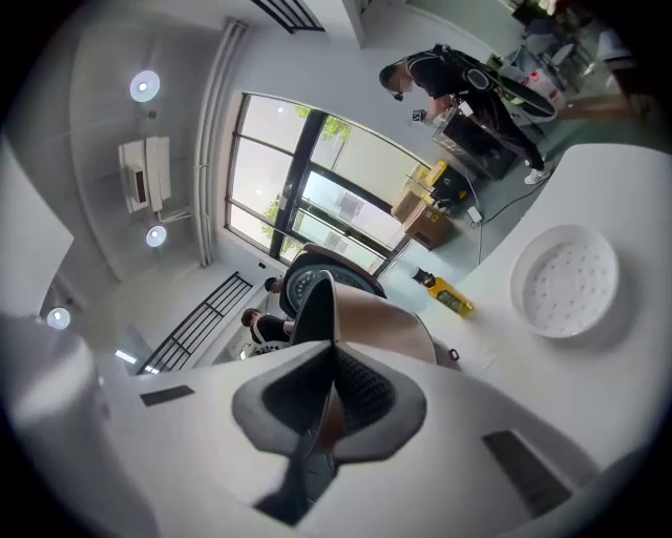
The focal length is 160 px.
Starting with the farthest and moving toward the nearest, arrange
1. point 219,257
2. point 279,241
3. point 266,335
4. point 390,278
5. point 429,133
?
point 219,257 > point 279,241 > point 390,278 > point 429,133 > point 266,335

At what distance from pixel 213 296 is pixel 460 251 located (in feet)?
18.398

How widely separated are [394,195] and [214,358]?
5.043 m

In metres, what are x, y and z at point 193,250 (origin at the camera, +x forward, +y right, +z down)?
(4.301, -4.874, -0.516)

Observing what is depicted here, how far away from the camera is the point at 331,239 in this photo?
3.431 m

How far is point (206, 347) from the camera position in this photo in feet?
8.893

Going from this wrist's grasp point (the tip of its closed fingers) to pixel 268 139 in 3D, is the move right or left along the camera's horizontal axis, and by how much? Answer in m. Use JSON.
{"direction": "left", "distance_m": 1.358}

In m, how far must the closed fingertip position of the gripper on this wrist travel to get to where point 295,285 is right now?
0.280

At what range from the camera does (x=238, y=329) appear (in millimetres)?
3505

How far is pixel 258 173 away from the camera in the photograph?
3.020 metres

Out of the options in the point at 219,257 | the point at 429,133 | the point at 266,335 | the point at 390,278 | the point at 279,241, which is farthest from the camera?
the point at 219,257

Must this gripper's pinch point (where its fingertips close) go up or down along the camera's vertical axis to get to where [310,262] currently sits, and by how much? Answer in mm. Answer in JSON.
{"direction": "up", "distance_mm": 60}

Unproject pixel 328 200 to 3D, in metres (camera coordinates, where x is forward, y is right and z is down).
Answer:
(2.980, -0.168, -1.293)

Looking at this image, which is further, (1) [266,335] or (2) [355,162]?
(2) [355,162]

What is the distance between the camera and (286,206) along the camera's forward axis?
127.81 inches

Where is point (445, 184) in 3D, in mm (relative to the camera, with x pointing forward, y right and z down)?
(1717, 1446, -1079)

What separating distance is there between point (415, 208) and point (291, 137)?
8.408 ft

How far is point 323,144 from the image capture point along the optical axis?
241.4cm

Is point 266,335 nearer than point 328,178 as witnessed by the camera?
Yes

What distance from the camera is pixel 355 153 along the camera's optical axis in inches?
93.53

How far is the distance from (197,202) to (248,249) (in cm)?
180.5

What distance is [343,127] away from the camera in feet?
7.083

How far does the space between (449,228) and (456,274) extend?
76.0cm

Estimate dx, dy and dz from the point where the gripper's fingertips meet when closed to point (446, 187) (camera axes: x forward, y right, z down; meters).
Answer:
(1.629, 1.478, -1.098)

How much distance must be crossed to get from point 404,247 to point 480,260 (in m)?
1.860

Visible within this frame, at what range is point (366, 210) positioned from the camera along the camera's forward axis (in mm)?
2870

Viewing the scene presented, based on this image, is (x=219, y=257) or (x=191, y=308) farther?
(x=219, y=257)
